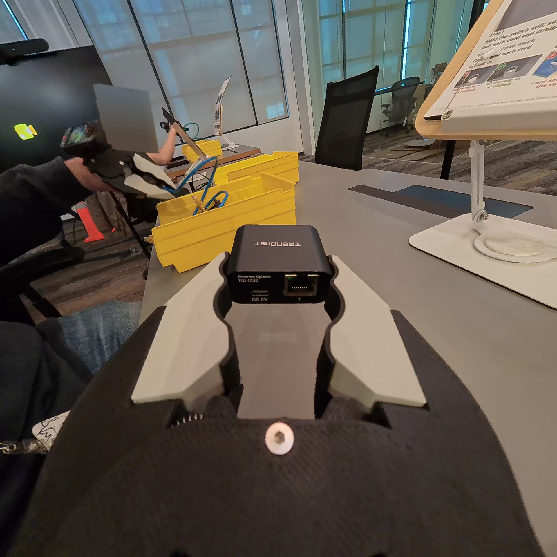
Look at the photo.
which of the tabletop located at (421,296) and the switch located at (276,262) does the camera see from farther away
The tabletop sits farther back.
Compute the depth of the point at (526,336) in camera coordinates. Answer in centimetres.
It's roughly 22.8cm from the lens.
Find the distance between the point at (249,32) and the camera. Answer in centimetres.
Close to 407.7cm.
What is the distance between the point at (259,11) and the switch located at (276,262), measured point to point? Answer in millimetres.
I'd say 5979mm.
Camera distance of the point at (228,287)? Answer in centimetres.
I'd estimate 10.7cm.
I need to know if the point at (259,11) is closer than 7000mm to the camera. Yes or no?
Yes
